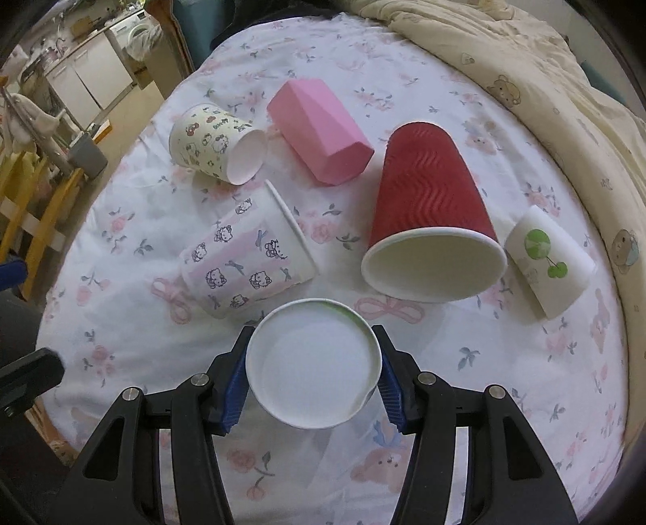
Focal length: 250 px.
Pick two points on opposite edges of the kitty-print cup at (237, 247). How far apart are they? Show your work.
Physical span: about 5.3 cm
Edges: (222, 218), (265, 299)
Span in pixels = sqrt((265 - 222)^2 + (299 - 218)^2) = 92 px
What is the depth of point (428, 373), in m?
0.08
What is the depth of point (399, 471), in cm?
11.9
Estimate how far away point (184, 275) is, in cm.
12.8
